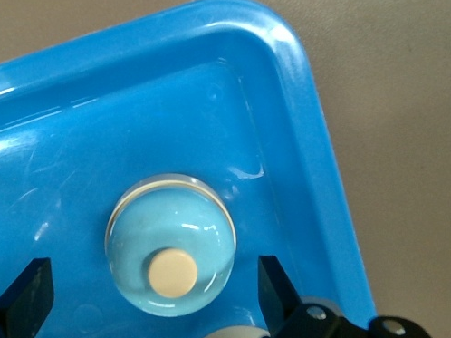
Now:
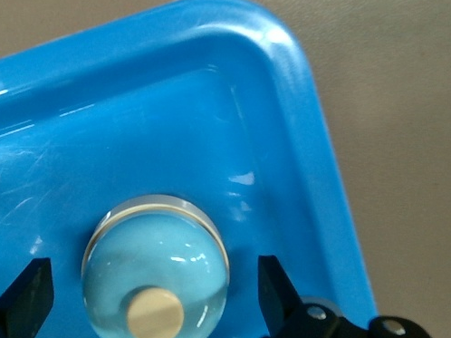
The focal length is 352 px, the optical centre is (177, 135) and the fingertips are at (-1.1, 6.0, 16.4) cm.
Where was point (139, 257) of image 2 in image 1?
[157, 225]
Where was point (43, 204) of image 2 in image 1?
[71, 180]
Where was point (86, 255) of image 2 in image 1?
[109, 226]
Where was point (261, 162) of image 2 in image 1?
[265, 147]
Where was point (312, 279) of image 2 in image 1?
[314, 268]
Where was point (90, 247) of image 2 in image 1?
[112, 218]
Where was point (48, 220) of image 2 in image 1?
[74, 196]
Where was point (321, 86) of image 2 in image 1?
[319, 78]
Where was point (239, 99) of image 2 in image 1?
[246, 88]
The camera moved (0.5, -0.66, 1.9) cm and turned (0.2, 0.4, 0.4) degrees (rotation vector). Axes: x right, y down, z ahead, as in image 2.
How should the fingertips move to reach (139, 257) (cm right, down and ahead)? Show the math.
Same point in image 1: (157, 225)
Lens distortion: small
Corrected for the turn = (157, 225) rotated by (-0.2, -0.4, -0.4) degrees = (155, 226)
Parallax in y = 226 − 257 = -31 px
Pixels from centre = 226 − 135 = 91 px
Depth = (focal length × move down − pixels from centre × move ahead) ÷ parallax = (352 × (-0.66) − 91 × 1.9) ÷ (-31) = (-232.32 − 172.9) ÷ (-31) = -405.22 ÷ (-31) = 13.1 cm
Right of the camera = (x − centre x) × depth ÷ focal length = (139 − 177) × 13.1 ÷ 352 = -1.4 cm
Down from the camera = (y − centre y) × depth ÷ focal length = (257 − 135) × 13.1 ÷ 352 = 4.5 cm
From the fingertips = (right, down, depth) − fingertips = (-1.4, 4.5, 13.1) − (-1.1, 6.0, 16.4) = (-0.3, -1.5, -3.3) cm
Is that point where the fingertips would close? maybe
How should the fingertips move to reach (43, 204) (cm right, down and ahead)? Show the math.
Same point in image 1: (71, 180)
Lens distortion: small
Corrected for the turn = (71, 180) rotated by (-0.2, -0.4, -0.4) degrees = (69, 182)
Parallax in x = 69 − 43 = 26 px
Pixels from centre = 69 − 177 = -108 px
Depth = (focal length × move right − pixels from centre × move ahead) ÷ parallax = (352 × 0.5 − (-108) × 1.9) ÷ 26 = (176 − (-205.2)) ÷ 26 = 381.2 ÷ 26 = 14.7 cm
Right of the camera = (x − centre x) × depth ÷ focal length = (43 − 177) × 14.7 ÷ 352 = -5.6 cm
Down from the camera = (y − centre y) × depth ÷ focal length = (204 − 135) × 14.7 ÷ 352 = 2.9 cm
From the fingertips = (right, down, depth) − fingertips = (-5.6, 2.9, 14.7) − (-1.1, 6.0, 16.4) = (-4.5, -3.1, -1.7) cm
Is that point where the fingertips would close? no
